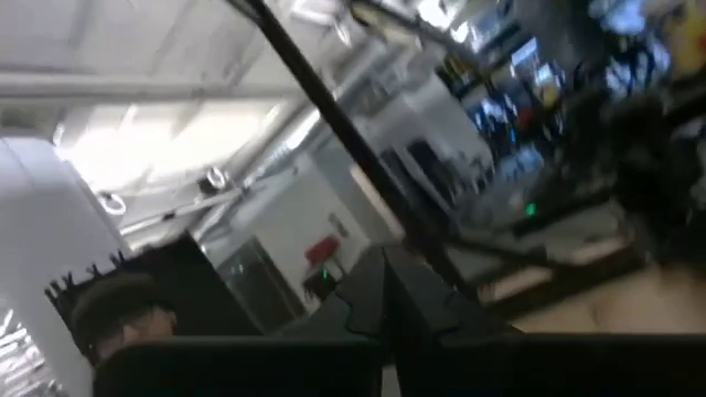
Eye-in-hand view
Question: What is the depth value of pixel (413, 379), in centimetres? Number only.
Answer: 7.4

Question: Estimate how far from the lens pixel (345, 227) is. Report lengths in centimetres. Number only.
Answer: 557.2

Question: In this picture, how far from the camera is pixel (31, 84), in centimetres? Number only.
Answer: 199.3

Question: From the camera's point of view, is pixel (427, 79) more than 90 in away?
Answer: Yep.

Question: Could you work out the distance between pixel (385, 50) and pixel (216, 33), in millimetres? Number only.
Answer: 1973

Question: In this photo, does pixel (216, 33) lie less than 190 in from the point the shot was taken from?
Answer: Yep.

